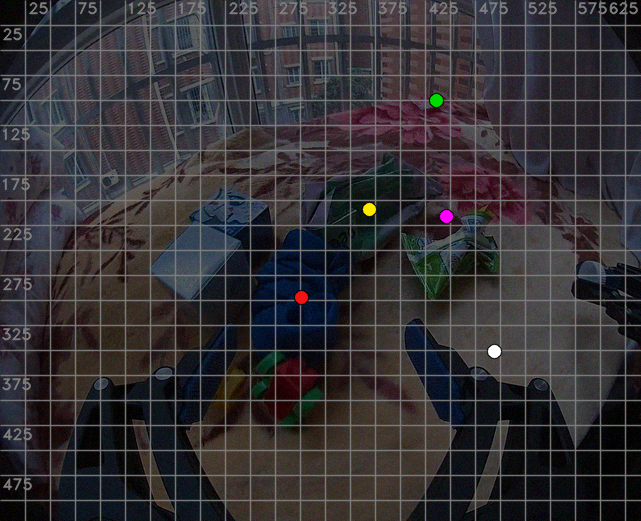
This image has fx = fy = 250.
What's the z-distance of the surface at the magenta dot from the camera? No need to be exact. 0.29 metres
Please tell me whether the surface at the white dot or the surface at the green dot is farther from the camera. the surface at the green dot
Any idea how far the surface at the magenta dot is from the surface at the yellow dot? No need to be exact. 0.11 metres
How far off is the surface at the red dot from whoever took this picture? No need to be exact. 0.15 metres
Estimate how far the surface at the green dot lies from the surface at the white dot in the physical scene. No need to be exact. 0.67 metres
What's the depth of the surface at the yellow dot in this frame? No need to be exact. 0.25 metres
